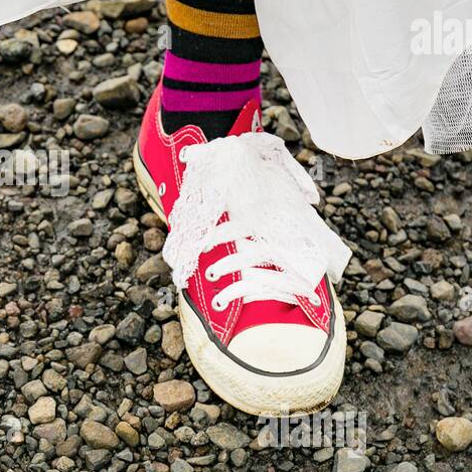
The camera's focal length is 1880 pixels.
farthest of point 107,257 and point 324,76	point 107,257
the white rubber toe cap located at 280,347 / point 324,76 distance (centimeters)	19
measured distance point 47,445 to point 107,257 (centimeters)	15
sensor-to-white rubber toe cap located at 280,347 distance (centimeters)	110
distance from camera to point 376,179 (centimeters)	127
